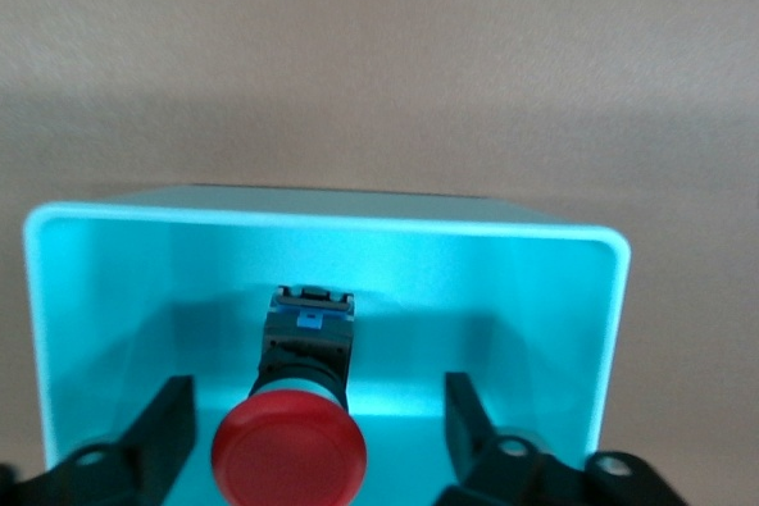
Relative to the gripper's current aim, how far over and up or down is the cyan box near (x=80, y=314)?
left 62 mm, up 35 mm

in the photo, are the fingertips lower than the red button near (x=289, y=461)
no

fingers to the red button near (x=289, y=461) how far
~47 mm

